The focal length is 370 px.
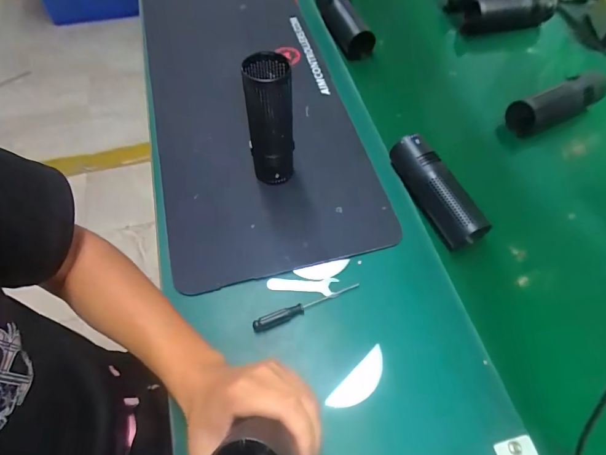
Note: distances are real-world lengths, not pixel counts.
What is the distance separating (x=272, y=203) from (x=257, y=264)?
0.11 m

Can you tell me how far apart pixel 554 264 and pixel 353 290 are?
47.28 inches

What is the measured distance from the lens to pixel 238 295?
1.424 feet

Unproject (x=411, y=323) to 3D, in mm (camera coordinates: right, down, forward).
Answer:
(128, 113, 435)

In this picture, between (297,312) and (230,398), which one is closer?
(230,398)

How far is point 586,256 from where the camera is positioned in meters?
1.24

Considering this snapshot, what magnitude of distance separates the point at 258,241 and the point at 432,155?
27.9 centimetres

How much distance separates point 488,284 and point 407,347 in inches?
46.27

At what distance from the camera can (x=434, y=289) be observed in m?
0.45

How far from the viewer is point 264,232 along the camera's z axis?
555mm

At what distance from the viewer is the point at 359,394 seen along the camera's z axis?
0.38 m

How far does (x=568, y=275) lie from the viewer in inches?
50.66

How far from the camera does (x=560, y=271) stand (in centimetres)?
129.9

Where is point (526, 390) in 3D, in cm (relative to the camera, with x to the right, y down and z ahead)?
(83.9, 61.1, 138.2)

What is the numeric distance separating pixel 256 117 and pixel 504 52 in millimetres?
912

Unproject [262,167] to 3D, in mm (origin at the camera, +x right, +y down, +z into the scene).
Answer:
(-54, -79, 487)

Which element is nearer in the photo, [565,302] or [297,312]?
[297,312]

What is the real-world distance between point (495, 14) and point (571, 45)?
36.6 cm

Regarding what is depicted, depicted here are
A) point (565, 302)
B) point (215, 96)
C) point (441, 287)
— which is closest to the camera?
point (441, 287)

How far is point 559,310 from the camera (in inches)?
53.88

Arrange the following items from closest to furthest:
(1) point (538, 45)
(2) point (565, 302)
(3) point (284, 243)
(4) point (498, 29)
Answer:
(3) point (284, 243), (4) point (498, 29), (1) point (538, 45), (2) point (565, 302)

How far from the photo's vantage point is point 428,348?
1.394 ft

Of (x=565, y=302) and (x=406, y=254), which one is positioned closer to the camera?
(x=406, y=254)
